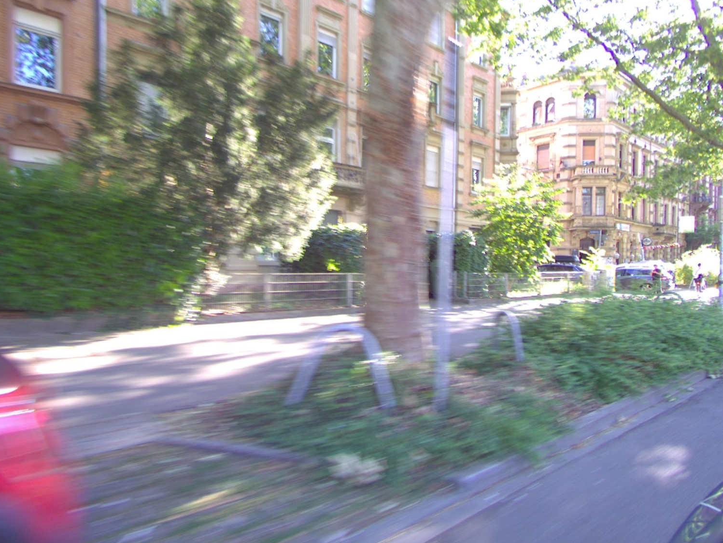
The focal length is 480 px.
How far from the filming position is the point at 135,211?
8358 mm

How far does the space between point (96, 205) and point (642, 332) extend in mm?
8463

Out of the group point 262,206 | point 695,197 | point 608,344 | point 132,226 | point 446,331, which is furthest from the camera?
point 695,197

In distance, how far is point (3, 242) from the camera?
7115 mm

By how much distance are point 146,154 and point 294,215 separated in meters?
3.42

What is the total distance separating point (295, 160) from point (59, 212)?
501cm

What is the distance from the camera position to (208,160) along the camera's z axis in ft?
29.0

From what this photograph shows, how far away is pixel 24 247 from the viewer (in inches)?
299

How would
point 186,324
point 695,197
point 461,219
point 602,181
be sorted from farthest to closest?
point 695,197 → point 602,181 → point 461,219 → point 186,324

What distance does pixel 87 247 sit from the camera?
7940 millimetres

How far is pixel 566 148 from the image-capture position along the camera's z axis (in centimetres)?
3939

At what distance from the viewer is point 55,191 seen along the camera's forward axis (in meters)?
7.58

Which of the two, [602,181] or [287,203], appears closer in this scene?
[287,203]

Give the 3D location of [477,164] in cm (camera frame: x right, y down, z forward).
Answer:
(633, -570, 2687)

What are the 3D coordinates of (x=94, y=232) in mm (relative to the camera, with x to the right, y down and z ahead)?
(-4635, -653, 8030)

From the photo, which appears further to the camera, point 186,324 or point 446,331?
point 446,331

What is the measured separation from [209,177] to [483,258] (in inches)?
412

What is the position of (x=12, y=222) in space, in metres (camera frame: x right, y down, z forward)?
(-5.45, -0.73, 7.12)

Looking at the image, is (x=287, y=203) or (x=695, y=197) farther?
(x=695, y=197)

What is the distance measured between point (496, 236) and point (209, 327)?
43.6 feet

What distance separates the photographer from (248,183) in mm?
11778

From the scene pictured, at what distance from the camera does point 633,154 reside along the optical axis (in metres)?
41.7

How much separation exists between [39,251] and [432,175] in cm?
1972
